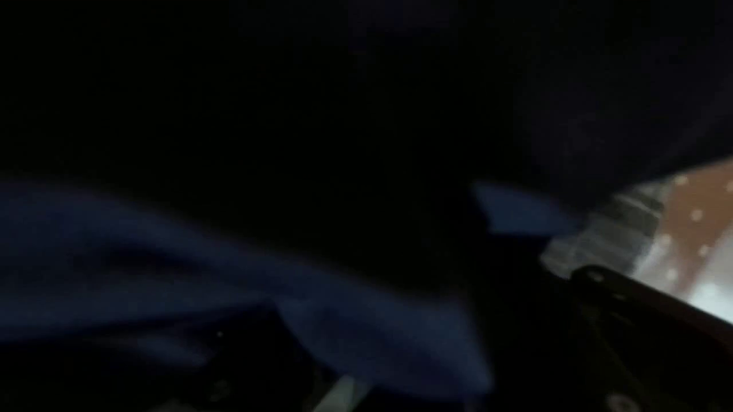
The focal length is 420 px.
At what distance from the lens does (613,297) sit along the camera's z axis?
11.0 centimetres

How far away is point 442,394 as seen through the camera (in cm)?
7.4

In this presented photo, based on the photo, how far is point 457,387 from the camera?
0.238 feet

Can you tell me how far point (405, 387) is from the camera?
0.083 metres

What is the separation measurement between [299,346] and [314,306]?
0.014m

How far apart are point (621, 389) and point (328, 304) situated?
0.208 feet

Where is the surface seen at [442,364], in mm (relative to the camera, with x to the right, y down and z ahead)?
(14, 30, 81)

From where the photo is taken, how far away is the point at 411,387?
8.3 cm

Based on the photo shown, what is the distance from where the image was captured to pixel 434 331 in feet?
0.300

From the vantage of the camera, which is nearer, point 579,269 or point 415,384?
point 415,384

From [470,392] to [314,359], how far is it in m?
0.038

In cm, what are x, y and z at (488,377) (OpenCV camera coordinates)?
(2.2, 3.1, 7.7)

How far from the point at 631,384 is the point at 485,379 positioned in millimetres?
25

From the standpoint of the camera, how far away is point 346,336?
0.327ft

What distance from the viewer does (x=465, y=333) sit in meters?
0.089

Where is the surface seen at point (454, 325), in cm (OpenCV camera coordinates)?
(1.9, 2.6, 9.2)

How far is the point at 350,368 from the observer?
99 mm
